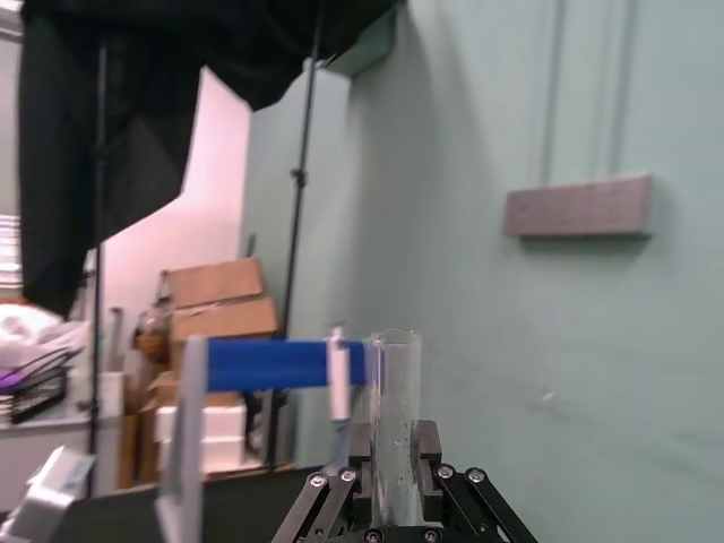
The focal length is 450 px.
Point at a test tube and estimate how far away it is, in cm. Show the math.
Position in the image: (398, 424)
Opposite edges: (371, 428), (414, 428)
Size in pixels = 414 - 371 = 43 px
Actual size: about 1.5 cm
Depth = focal length * actual size / size in pixels = 450 * 1.5 / 43 = 15.7 cm
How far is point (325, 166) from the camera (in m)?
1.680
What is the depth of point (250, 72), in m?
1.240
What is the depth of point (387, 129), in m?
1.328
